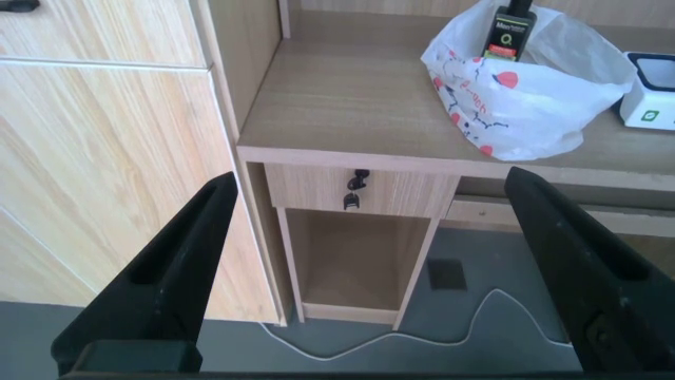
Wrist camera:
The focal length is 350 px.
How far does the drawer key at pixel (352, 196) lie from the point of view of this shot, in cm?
The camera is 52.6 cm from the drawer key at pixel (352, 196).
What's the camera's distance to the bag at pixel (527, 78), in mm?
Roughly 425 mm from the viewpoint.
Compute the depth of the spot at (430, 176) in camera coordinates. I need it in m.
I'd say 0.513 m.
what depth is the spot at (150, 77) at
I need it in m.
0.411 m or so.
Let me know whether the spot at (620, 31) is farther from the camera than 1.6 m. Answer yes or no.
No.
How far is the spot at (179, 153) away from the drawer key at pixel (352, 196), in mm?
Close to 262 mm.
